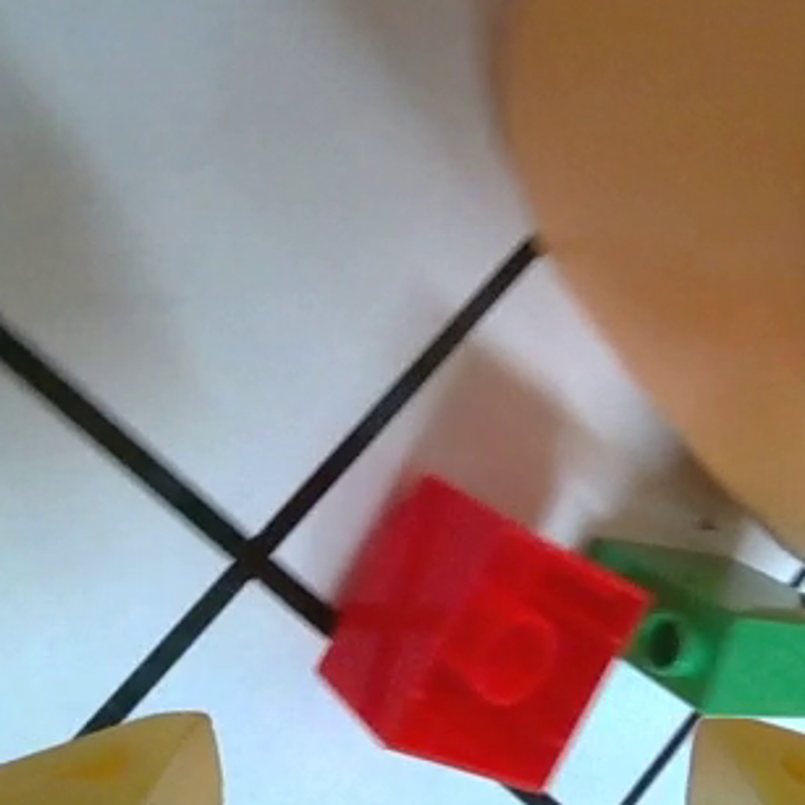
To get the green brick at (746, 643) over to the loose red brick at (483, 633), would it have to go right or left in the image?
Left.
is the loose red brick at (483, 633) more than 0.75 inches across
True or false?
True.
